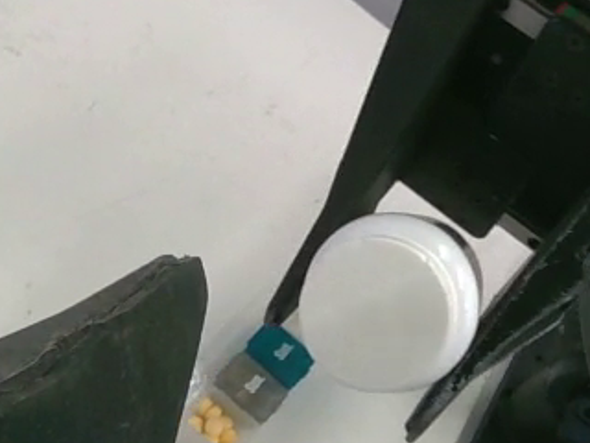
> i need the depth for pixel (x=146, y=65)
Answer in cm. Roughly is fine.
57 cm or so.
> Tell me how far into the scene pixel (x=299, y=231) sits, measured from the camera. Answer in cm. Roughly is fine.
Looks like 53 cm.
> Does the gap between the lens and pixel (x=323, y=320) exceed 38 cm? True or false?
False
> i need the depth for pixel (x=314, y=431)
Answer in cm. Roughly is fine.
That's 46 cm.
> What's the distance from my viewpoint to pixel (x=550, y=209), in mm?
Approximately 241 mm.
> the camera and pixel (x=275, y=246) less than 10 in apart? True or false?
False
